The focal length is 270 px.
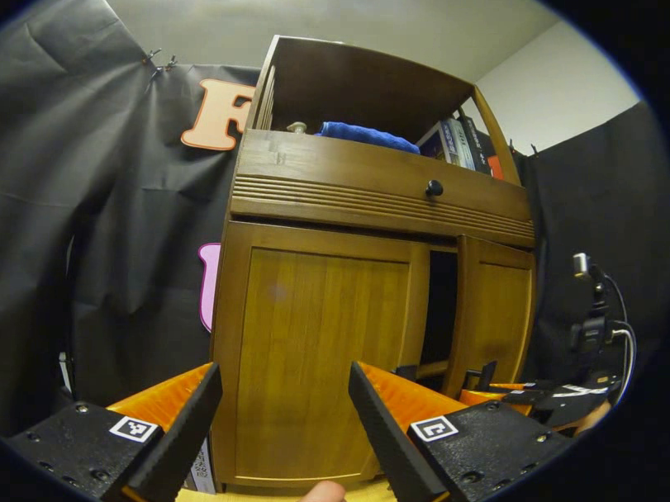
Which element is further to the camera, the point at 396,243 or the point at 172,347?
the point at 172,347

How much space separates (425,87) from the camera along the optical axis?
54.9 cm

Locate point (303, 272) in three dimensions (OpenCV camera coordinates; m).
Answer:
(-0.035, 0.027, 0.293)

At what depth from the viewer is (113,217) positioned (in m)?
0.44

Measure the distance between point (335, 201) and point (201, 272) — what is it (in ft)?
1.45

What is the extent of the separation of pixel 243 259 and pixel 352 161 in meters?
0.20

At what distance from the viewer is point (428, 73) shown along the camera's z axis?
504mm

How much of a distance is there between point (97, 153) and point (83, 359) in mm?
547

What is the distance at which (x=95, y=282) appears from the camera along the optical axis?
0.39 metres

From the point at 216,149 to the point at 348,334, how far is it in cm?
63.5

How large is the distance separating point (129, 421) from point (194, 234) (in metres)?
0.61

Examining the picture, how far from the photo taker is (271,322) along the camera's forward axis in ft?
0.90

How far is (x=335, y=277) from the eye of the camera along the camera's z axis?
0.30 meters

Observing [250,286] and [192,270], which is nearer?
[250,286]

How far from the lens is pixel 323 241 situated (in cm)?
30.4

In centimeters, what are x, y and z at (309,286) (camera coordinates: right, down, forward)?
(-2.8, 4.5, 29.2)

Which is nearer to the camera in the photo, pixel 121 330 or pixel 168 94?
pixel 121 330

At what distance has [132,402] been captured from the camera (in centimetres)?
7.0

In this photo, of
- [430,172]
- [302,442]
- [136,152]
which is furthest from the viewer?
[136,152]

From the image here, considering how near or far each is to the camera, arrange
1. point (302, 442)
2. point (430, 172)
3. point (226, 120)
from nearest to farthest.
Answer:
1. point (302, 442)
2. point (430, 172)
3. point (226, 120)

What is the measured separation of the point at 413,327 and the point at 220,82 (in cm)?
91.6

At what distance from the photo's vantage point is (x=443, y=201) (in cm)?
36.0

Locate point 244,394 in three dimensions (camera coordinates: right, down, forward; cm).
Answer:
(-9.7, 19.3, 25.4)
